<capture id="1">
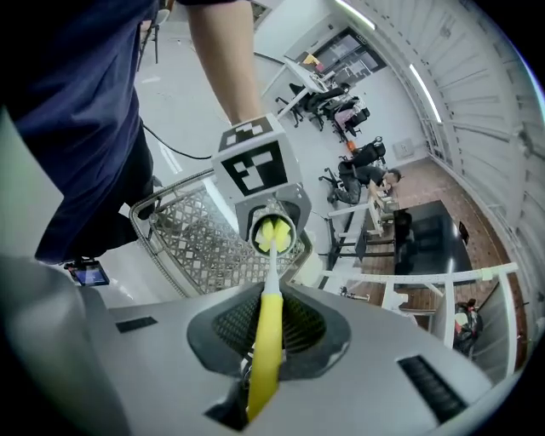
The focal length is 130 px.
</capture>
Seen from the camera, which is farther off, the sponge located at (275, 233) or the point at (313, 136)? point at (313, 136)
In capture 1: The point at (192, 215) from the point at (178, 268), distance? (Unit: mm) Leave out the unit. 182
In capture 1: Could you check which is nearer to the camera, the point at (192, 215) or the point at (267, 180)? point at (267, 180)
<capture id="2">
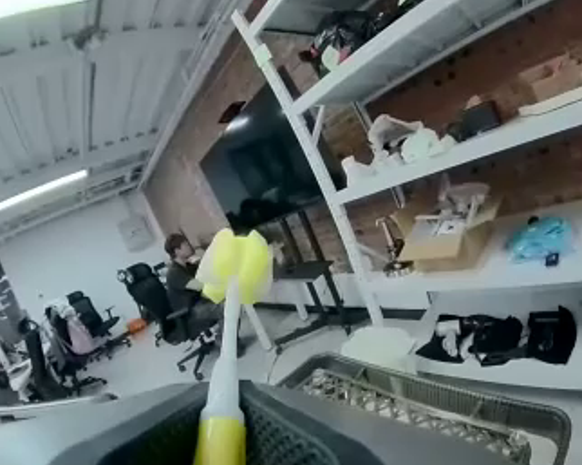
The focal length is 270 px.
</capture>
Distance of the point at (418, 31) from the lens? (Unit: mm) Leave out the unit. 789
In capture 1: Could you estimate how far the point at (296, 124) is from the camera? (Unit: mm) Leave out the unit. 2070
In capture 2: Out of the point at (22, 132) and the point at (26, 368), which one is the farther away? point at (22, 132)
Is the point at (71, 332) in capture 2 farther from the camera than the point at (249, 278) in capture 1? yes
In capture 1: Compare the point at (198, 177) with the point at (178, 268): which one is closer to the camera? point at (178, 268)
